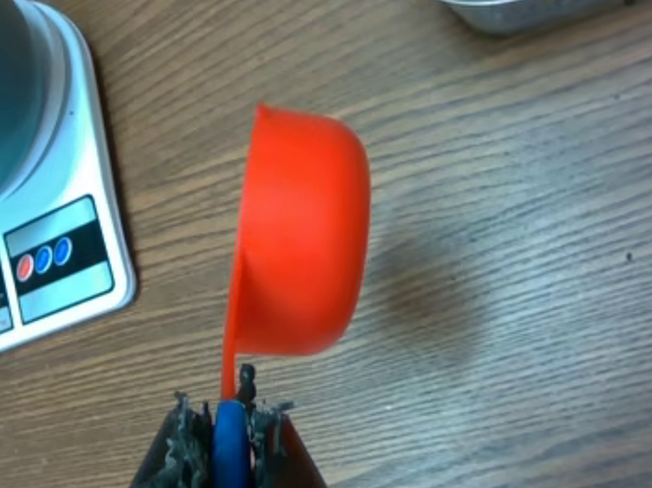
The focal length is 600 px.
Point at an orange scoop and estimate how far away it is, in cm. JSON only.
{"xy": [309, 188], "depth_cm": 13.0}
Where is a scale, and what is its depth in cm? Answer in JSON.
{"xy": [23, 269], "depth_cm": 34.2}
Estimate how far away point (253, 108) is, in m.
0.320
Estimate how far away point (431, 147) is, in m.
0.274
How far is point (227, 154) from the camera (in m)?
0.321
